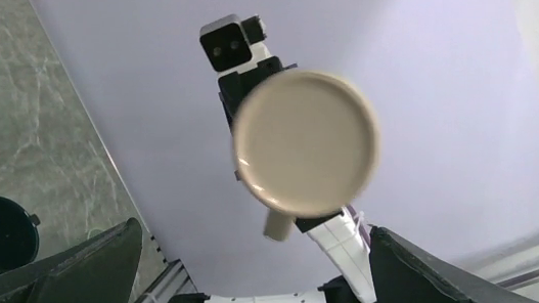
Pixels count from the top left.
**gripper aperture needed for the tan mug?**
72 millimetres

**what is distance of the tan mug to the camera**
195 millimetres

